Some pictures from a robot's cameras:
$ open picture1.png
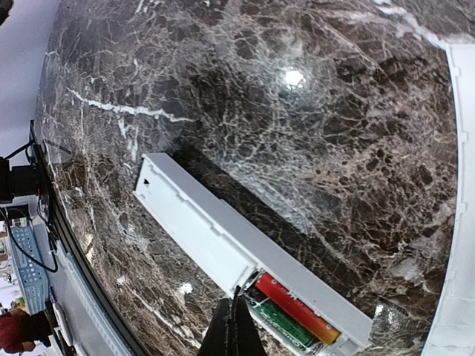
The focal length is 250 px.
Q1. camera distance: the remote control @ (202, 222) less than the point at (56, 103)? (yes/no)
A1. Yes

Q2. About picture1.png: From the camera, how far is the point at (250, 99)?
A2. Approximately 4.9 in.

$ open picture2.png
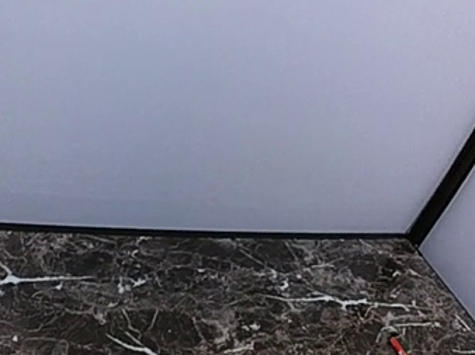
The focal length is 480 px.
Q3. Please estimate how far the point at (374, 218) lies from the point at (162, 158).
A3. Around 18.7 in.

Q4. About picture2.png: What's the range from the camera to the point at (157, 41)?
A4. Around 21.5 in.

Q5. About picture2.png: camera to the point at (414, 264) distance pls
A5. Looks like 34.4 in.

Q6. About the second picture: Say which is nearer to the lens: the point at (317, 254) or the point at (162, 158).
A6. Should be the point at (162, 158).

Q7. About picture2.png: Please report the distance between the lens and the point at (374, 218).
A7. 36.3 in.

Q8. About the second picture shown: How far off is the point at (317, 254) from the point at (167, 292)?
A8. My estimate is 11.4 in.

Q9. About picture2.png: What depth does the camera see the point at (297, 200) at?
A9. I'd estimate 31.4 in.

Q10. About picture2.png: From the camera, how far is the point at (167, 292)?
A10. The depth is 23.5 in.

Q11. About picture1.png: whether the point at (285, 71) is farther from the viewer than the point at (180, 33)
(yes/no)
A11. No

